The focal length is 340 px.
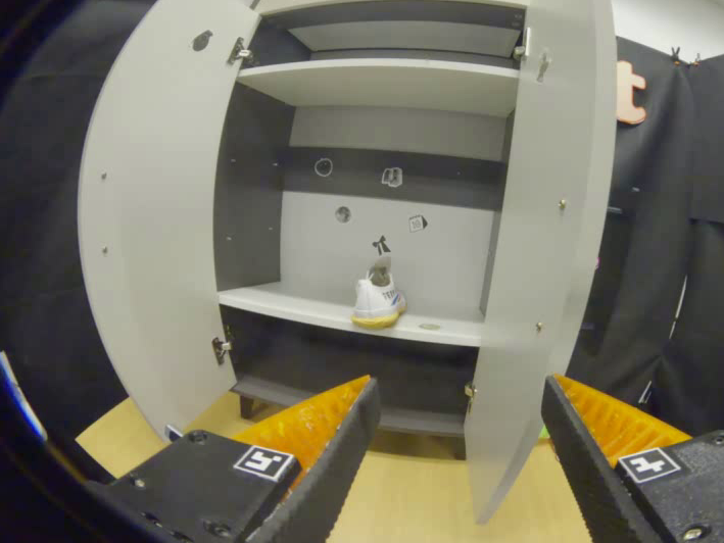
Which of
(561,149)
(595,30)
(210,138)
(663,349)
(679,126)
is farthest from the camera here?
(663,349)

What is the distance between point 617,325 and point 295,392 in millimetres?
1003

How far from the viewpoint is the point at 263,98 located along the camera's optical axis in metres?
0.56

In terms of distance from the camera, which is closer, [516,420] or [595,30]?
[595,30]

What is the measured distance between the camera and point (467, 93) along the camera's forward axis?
1.501 ft

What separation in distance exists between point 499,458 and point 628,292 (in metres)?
0.91

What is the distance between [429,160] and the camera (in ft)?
2.17

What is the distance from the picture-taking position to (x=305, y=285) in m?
0.82

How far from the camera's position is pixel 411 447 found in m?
0.59

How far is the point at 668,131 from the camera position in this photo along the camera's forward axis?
62.4 centimetres

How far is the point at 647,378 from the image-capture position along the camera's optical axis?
0.82m

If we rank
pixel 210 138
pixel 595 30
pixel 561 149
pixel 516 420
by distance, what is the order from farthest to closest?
pixel 210 138 → pixel 516 420 → pixel 561 149 → pixel 595 30

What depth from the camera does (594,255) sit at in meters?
0.16

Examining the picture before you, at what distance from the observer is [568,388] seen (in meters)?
0.12

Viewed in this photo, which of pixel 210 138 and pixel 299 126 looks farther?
pixel 299 126

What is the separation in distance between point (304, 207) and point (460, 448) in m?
0.70

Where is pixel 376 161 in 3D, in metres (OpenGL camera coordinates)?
(0.022, 0.276, -0.696)

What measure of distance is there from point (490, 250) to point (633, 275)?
1.981ft

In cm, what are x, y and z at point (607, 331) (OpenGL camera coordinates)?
(79.9, -24.7, -84.8)

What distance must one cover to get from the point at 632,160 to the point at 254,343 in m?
1.23

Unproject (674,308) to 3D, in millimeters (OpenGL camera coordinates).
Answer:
(1043, -172, -726)

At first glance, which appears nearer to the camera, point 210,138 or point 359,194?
point 210,138

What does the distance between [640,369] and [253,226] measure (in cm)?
134.7
